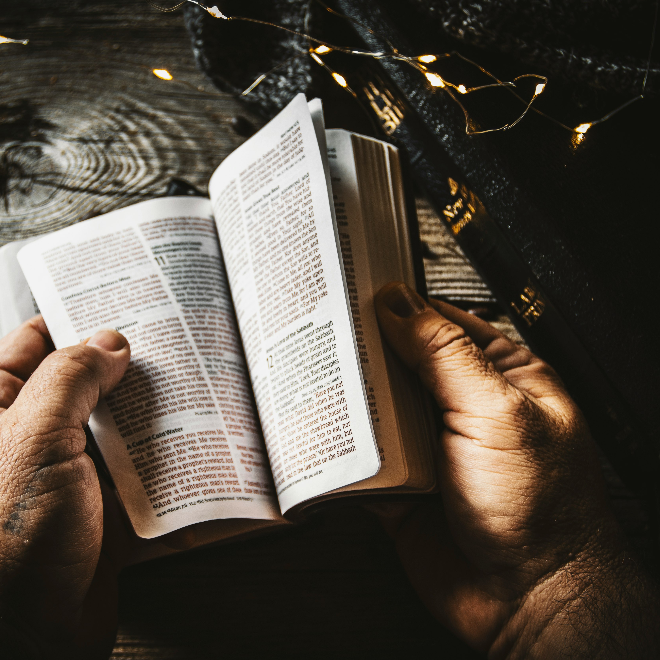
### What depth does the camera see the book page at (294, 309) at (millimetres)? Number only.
236

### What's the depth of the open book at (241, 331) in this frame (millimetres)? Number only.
264

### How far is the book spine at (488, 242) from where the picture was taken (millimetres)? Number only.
291

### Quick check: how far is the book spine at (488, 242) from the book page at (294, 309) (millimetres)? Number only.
110

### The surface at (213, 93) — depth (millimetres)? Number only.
342

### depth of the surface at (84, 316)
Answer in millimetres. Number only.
257

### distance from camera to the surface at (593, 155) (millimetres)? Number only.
249

